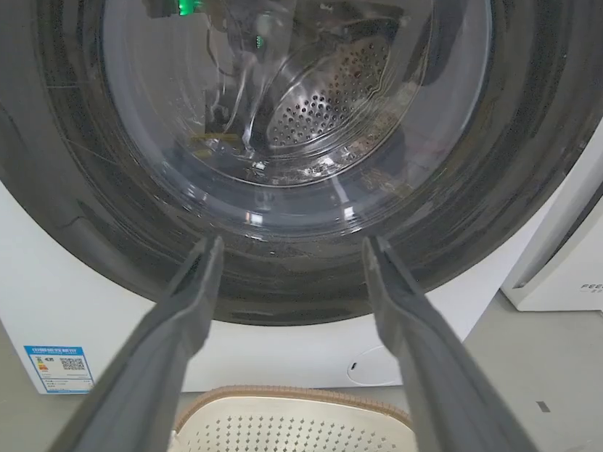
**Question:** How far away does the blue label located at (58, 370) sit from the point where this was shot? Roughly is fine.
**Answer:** ~453 millimetres

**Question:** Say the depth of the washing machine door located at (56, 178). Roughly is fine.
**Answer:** ~277 millimetres

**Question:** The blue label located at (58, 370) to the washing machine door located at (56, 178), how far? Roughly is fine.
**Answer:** ~312 millimetres

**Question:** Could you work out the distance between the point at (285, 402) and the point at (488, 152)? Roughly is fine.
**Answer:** ~349 millimetres

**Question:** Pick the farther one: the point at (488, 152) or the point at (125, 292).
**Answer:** the point at (125, 292)

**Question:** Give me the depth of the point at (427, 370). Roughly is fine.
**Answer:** ~62 millimetres

